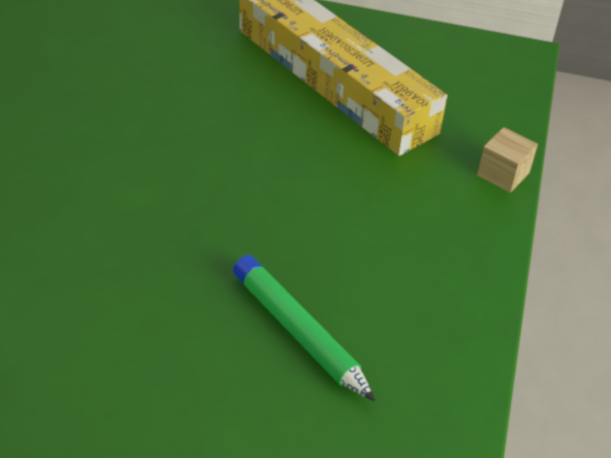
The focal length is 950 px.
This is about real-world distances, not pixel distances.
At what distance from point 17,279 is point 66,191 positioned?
0.087 metres

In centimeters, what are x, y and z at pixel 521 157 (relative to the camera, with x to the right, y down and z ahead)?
(15.7, -5.2, 69.2)

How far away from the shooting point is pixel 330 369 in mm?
576

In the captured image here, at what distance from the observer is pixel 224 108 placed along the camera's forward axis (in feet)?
2.502

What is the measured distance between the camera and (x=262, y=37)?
81.2 cm

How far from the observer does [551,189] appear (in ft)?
6.511

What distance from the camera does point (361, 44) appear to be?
763 millimetres

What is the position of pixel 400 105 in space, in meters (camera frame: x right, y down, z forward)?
(0.071, -0.093, 0.711)

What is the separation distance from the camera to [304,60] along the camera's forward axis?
0.777m

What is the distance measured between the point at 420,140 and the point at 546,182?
4.362ft

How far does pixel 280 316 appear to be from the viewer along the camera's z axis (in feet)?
1.973

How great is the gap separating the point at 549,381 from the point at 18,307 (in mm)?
1216

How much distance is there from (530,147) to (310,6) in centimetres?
22.8

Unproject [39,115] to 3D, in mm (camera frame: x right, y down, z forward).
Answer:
(-209, -89, 746)

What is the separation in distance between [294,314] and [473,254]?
0.478ft

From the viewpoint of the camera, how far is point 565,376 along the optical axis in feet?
5.422

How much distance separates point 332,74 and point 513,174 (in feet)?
0.543

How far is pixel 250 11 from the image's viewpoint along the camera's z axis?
80.8cm
